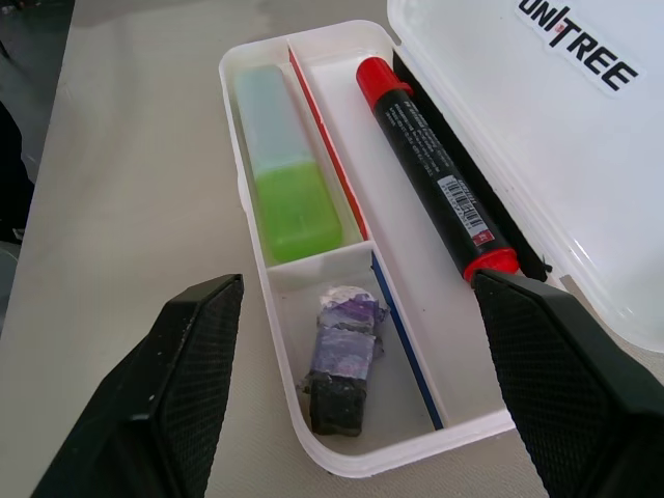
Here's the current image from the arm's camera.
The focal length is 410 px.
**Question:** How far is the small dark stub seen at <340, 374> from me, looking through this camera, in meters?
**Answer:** 0.121 meters

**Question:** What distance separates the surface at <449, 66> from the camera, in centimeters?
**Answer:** 17.7 centimeters

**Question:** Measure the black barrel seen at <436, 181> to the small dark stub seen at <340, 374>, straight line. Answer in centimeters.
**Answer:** 7.9 centimeters

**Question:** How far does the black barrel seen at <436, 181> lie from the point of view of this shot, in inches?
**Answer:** 6.0 inches

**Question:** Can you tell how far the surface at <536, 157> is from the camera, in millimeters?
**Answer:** 142 millimeters

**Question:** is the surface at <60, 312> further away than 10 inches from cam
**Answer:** Nope

